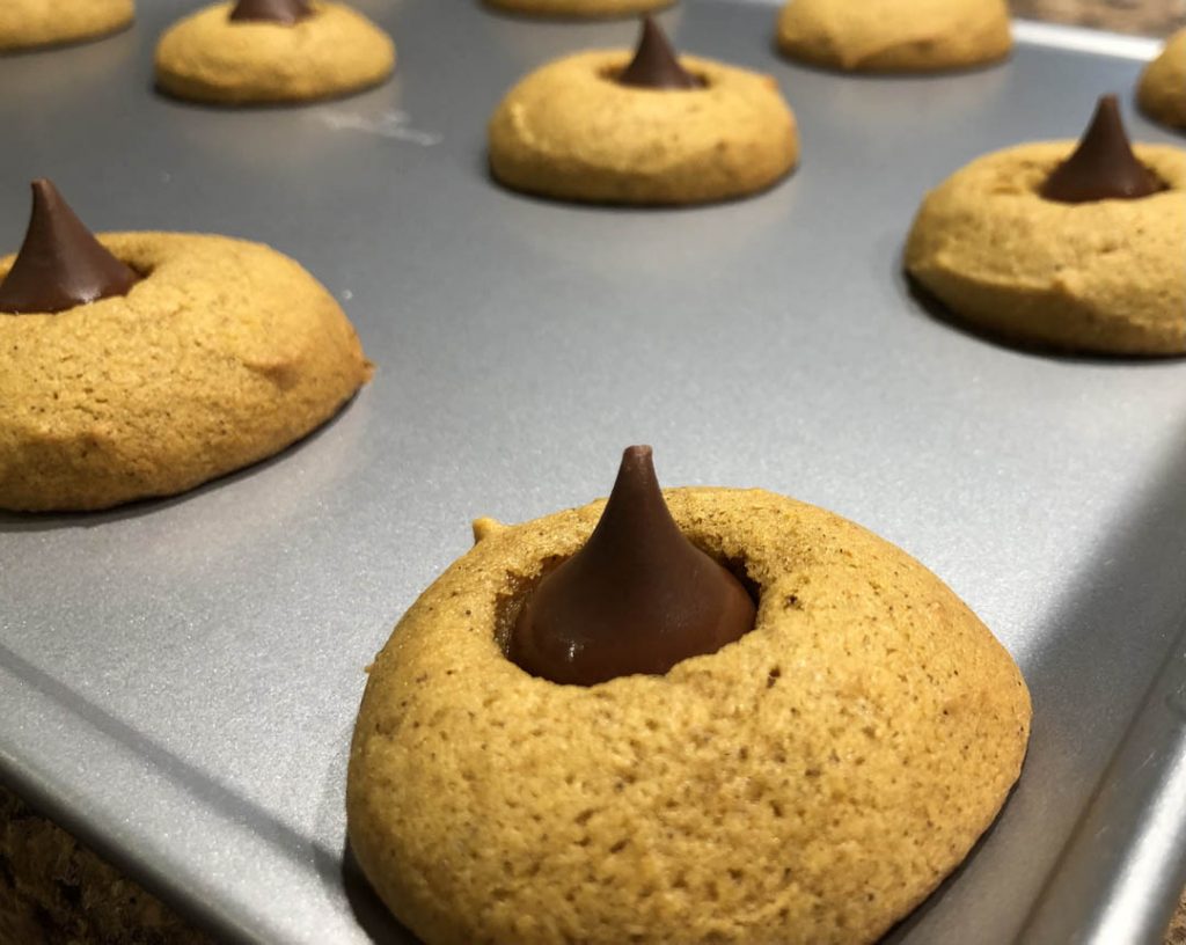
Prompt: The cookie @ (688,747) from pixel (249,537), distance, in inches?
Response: 3.2 inches

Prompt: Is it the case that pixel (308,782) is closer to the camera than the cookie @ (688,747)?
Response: No

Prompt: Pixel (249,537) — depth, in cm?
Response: 22.6 centimetres

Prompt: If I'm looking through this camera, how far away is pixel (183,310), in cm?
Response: 23.2 centimetres

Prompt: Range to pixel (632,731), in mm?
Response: 163 millimetres

